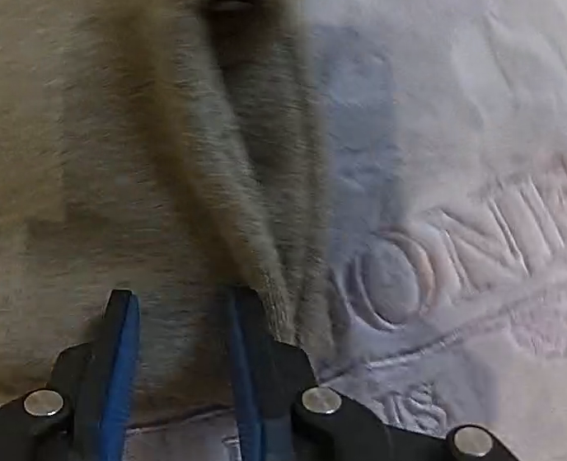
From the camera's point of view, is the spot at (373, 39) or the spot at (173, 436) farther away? The spot at (373, 39)
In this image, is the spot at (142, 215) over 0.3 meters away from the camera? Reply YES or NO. NO
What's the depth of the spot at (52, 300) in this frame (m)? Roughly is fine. 0.13 meters
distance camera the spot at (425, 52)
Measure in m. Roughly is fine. 0.15 meters
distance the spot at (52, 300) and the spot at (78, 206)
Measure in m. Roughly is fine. 0.03 meters
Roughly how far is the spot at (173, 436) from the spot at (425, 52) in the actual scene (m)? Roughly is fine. 0.13 meters
